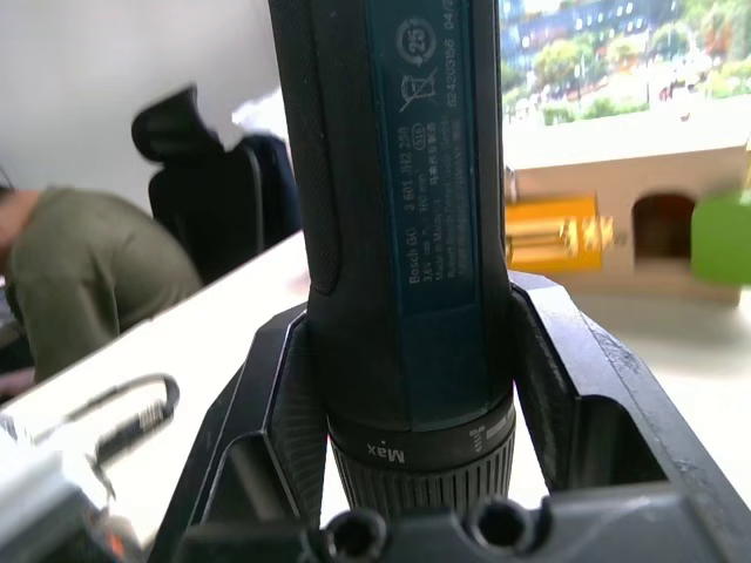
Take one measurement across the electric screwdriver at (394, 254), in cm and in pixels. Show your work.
Physical size ~ 3.1 cm
Edge pixels: (308, 259), (503, 250)
Size in pixels = sqrt((503 - 308)**2 + (259 - 250)**2) = 195 px
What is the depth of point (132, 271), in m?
0.826
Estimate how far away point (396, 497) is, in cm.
8.4
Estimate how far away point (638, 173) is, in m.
0.283
